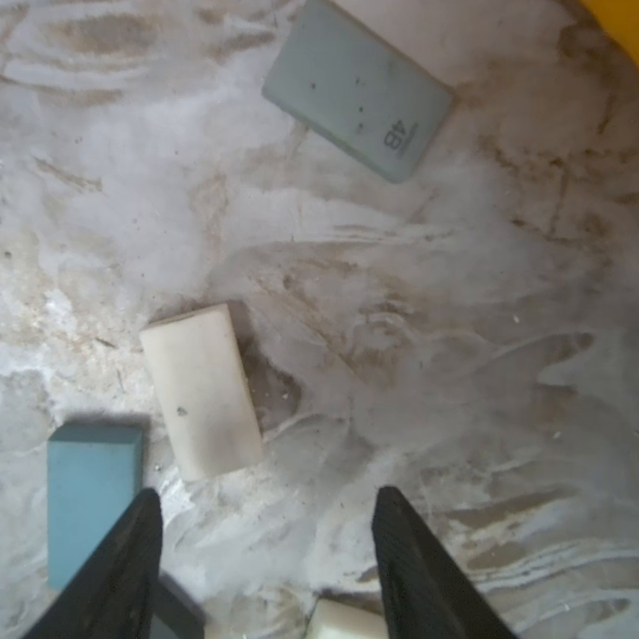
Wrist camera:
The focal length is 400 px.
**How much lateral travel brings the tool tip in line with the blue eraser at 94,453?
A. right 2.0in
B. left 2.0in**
B

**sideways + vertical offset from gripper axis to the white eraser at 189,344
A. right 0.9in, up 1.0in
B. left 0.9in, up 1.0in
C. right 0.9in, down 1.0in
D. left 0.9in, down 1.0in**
B

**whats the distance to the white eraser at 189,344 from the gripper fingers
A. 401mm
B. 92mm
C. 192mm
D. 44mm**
D

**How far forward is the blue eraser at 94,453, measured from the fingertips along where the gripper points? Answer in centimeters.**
1.8cm

